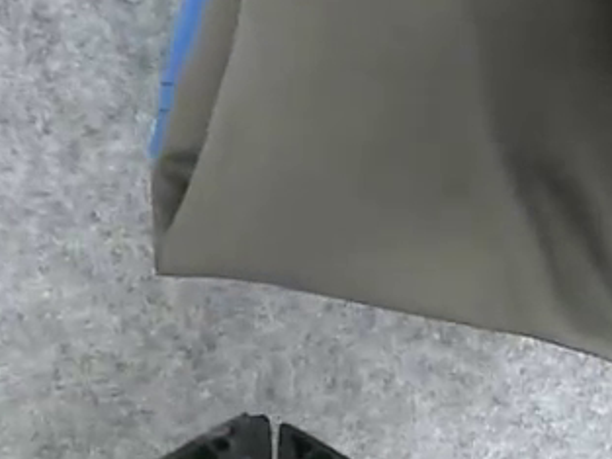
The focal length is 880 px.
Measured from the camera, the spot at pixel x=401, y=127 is 17.5 cm away.
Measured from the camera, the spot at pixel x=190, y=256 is 17.1 cm away.
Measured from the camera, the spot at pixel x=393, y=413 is 25.3 cm away.
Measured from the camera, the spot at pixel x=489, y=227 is 18.6 cm away.
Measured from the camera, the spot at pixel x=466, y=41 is 17.6 cm away.
